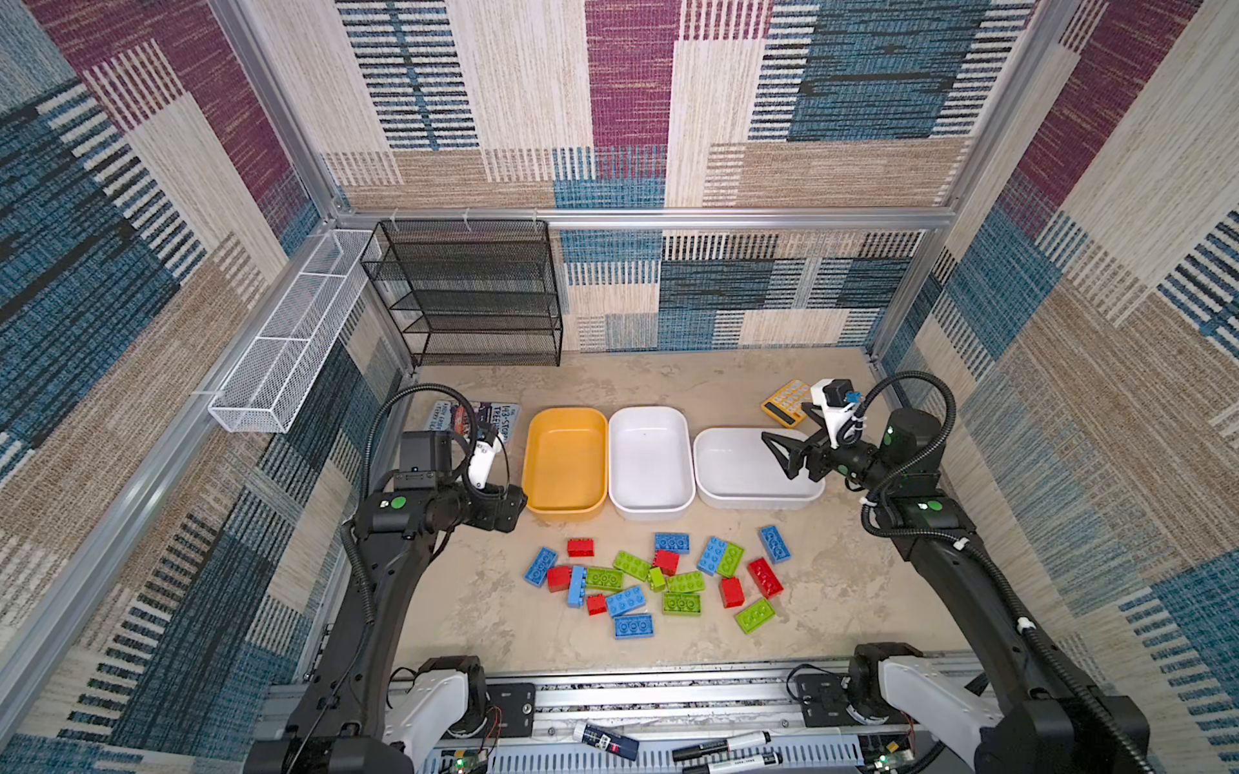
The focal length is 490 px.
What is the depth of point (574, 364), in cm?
122.6
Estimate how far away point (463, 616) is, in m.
0.836
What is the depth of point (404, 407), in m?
1.163
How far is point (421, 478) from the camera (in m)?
0.582
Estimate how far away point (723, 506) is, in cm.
95.0
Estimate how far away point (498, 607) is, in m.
0.843
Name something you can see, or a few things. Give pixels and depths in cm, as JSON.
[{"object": "green lego plate", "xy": [757, 615], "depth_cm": 83.0}]
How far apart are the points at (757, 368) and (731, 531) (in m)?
0.457
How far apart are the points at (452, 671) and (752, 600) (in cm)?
49.6
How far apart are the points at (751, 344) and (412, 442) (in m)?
0.933
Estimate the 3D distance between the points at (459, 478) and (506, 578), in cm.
29.4
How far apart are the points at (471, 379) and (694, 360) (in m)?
0.556
